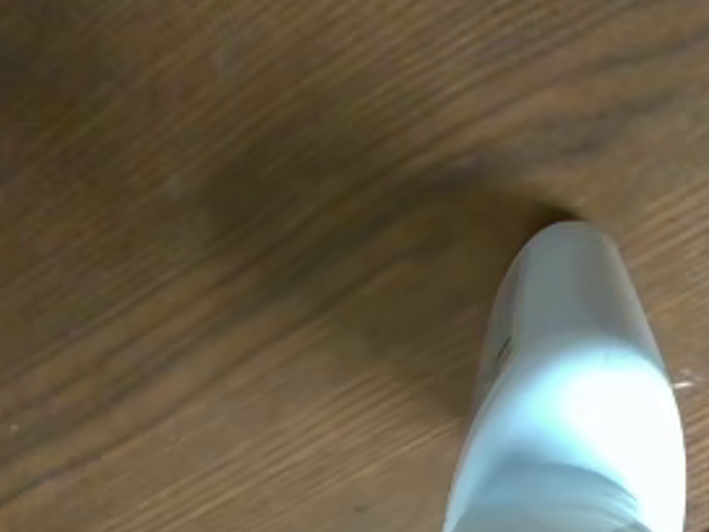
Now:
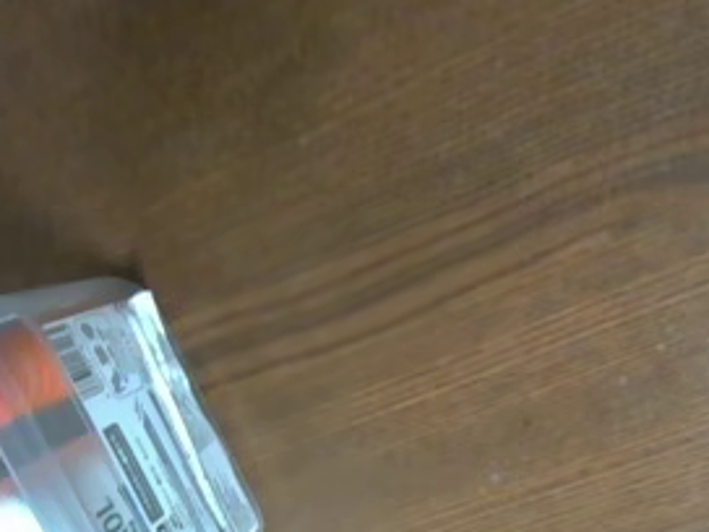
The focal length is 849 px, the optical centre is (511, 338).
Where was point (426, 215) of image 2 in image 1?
[173, 271]
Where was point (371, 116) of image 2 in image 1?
[73, 153]
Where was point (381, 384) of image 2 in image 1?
[171, 489]
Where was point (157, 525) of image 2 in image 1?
out of view
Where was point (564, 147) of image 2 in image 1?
[327, 156]
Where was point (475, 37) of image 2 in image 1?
[180, 26]
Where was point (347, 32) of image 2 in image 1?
[16, 46]
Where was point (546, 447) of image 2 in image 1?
out of view
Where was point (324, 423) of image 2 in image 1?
out of view
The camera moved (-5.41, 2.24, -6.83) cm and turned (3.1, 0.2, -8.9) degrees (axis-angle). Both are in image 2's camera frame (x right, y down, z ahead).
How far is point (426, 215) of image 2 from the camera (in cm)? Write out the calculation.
Match in image 1: (173, 271)
Lens distortion: small
Corrected for the turn = (173, 271) rotated by (-3.1, -0.2, 8.9) degrees = (182, 265)
Parallax in x = 182 - 426 = -244 px
Pixels from centre = 182 - 511 = -329 px
Depth = (focal length * move right - pixels from centre * move ahead) / parallax = (849 * (-5.41) - (-329) * (-6.83)) / (-244) = (-4593.09 - 2247.07) / (-244) = -6840.16 / (-244) = 28.0 cm
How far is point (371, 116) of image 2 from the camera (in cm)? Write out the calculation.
Match in image 1: (73, 153)
Lens distortion: small
Corrected for the turn = (73, 153) rotated by (-3.1, -0.2, 8.9) degrees = (105, 135)
Parallax in x = 105 - 371 = -266 px
Pixels from centre = 105 - 511 = -406 px
Depth = (focal length * move right - pixels from centre * move ahead) / parallax = (849 * (-5.41) - (-406) * (-6.83)) / (-266) = (-4593.09 - 2772.98) / (-266) = -7366.07 / (-266) = 27.7 cm
